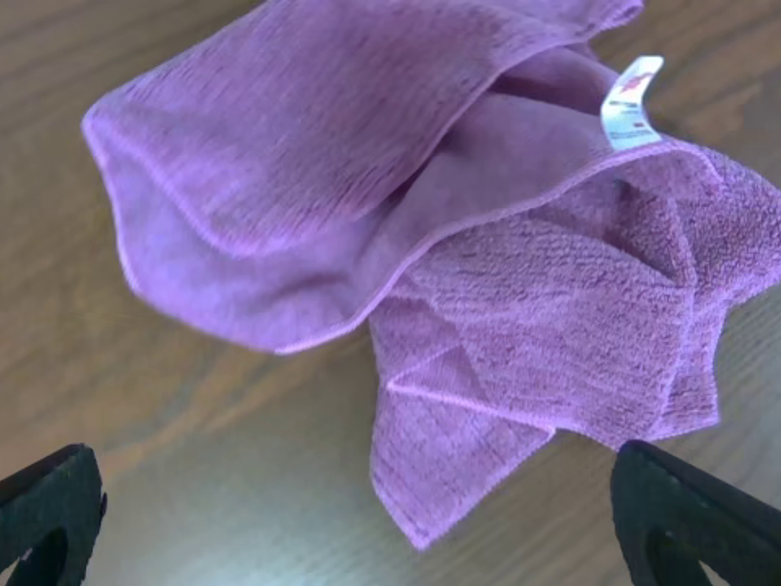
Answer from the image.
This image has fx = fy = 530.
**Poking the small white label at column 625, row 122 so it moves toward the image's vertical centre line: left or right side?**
right

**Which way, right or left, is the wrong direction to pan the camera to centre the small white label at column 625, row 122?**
left

